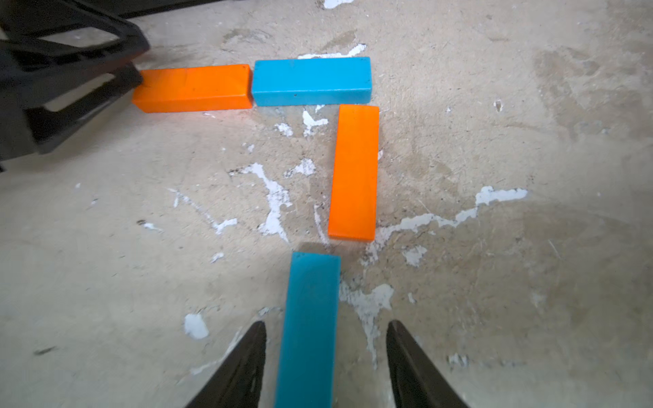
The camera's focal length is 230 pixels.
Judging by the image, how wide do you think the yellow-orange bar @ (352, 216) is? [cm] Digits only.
2.8
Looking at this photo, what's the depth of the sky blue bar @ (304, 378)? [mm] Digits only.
118
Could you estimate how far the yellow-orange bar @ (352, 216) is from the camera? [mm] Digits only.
142
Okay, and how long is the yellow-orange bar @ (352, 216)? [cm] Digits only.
8.9
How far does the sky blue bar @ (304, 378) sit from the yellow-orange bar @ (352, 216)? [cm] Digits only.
8.5
